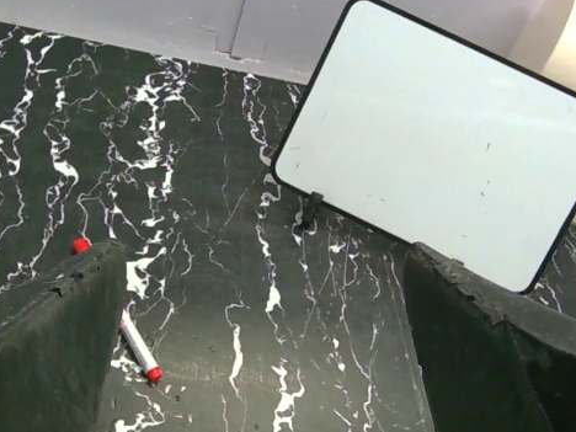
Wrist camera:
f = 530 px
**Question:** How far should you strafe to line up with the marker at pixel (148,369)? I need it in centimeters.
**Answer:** Left: 9.1 cm

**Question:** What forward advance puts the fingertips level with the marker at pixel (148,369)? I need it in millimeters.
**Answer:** 70 mm

